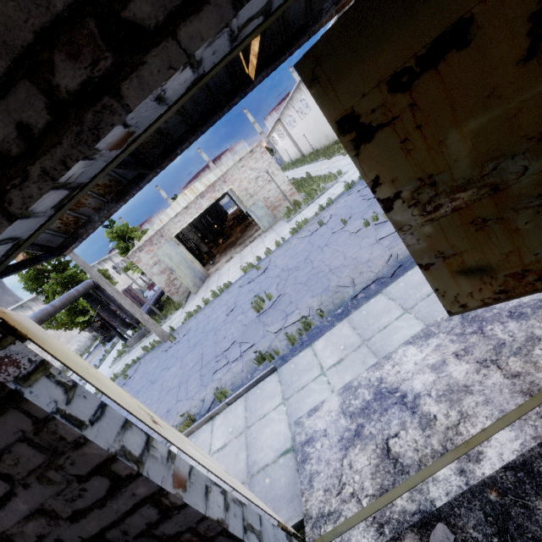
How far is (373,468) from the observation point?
10.4ft

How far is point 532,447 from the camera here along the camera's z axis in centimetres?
242

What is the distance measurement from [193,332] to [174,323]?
4.53 meters

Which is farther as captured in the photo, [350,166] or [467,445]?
[350,166]

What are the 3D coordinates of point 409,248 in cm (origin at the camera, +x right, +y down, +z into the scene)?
(181, -29, 355)

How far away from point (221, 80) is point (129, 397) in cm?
405

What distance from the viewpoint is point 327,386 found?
503 centimetres

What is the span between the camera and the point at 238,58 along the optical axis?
264 centimetres

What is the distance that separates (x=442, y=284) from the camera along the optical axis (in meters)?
3.70

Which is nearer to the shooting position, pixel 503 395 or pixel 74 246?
pixel 503 395

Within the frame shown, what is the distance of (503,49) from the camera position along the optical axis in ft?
7.59

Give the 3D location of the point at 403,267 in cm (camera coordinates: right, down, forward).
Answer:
(306, -9, 626)

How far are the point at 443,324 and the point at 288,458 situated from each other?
10.9 feet

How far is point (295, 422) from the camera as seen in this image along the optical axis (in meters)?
4.86

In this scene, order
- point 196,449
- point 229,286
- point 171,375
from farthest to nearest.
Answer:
point 229,286, point 171,375, point 196,449

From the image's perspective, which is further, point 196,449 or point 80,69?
point 196,449

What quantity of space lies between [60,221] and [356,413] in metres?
4.57

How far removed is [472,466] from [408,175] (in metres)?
3.00

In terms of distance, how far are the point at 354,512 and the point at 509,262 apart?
3.38 metres

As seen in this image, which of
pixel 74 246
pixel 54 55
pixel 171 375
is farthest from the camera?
pixel 171 375

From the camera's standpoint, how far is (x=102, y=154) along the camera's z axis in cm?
148

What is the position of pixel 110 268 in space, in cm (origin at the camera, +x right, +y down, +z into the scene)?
(-3281, -43, 5541)

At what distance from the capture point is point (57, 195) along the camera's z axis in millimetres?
1501
